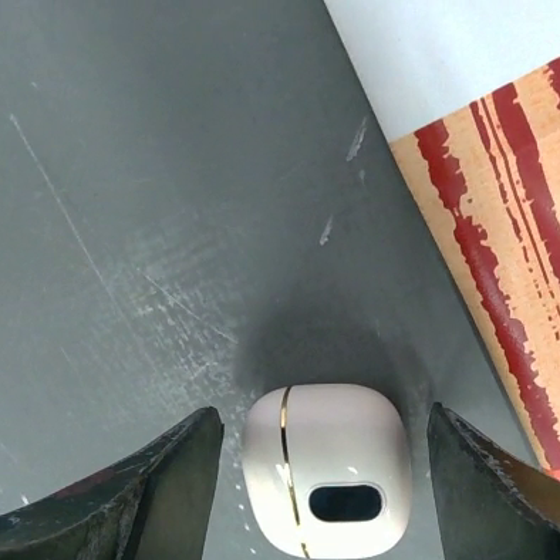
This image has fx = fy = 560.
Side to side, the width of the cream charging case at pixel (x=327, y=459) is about 44mm.
